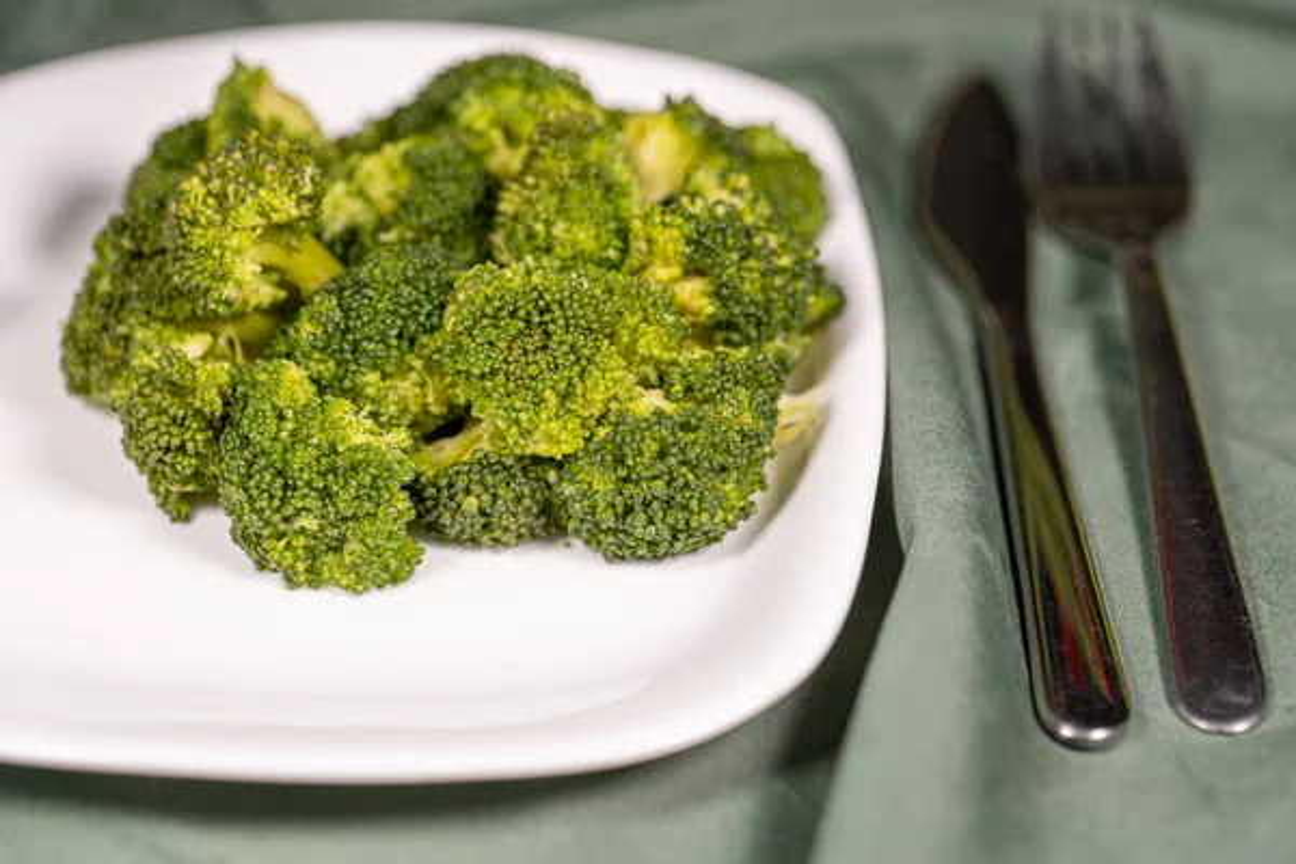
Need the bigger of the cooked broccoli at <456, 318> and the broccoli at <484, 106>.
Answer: the cooked broccoli
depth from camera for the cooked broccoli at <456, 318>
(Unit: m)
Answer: about 0.444 m
